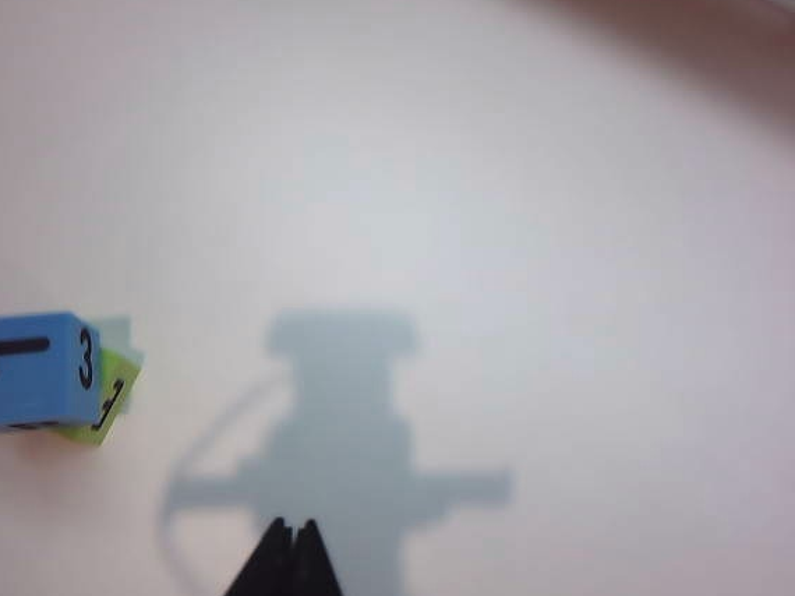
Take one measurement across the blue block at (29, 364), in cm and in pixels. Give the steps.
True size: about 5.2 cm
Edges: (29, 316), (29, 427)
Size in the image = 427 - 316 = 111 px
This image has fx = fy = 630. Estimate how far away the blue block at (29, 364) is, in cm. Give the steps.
Depth = focal length * true size / size in the image = 630 * 5.2 / 111 = 29.5 cm
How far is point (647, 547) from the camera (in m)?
0.40
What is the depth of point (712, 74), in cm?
47.3
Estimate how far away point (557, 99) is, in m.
0.46
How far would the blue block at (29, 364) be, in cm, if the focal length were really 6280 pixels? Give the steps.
Depth = focal length * true size / size in the image = 6280 * 5.2 / 111 = 294.2 cm
